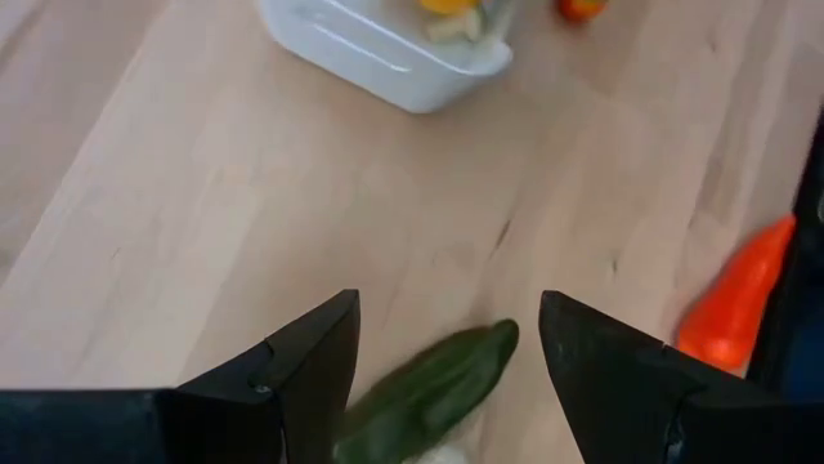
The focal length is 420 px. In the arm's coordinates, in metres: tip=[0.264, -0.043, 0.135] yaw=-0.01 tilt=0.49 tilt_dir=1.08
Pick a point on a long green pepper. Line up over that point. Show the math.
Long green pepper: pixel (425, 386)
Going straight down, the gripper lands at: (375, 287)
Gap right in the picture ≈ 0.027 m
Gap up in the picture ≈ -0.056 m
Picture right, in the arm's axes = (cos(yaw), sin(yaw)) = (cos(-0.01), sin(-0.01)) = (1.000, -0.010)
Picture up, in the arm's axes = (-sin(yaw), cos(yaw)) = (0.010, 1.000)
Move = gap right × picture right + gap up × picture up = 0.027 × (1.000, -0.010) + (-0.056) × (0.010, 1.000) = (0.026, -0.056) m
Target = tip + move = (0.264, -0.043) + (0.026, -0.056) = (0.290, -0.099) m
Distance to move = √(0.026² + (-0.056)²) = 0.062 m
Already lined up (within 0.02 m)? 0.062 ≥ 0.02, so no
